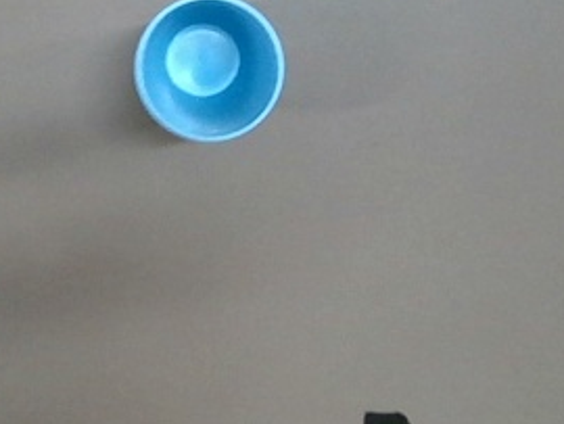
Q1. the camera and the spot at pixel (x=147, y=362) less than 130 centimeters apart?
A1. yep

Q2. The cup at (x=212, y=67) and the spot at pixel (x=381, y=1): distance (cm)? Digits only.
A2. 11.9

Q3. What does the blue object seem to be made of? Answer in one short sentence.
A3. It seems to be made of plastic.

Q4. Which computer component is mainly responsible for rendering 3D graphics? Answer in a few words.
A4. The graphics processing unit (GPU)

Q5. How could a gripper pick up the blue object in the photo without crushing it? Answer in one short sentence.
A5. Grip it gently by its rim or sides, using only light force.

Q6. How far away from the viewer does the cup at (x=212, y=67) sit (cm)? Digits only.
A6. 52.3

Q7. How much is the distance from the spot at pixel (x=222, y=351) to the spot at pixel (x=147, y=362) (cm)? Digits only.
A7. 5.3

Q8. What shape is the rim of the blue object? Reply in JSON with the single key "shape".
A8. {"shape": "circle"}

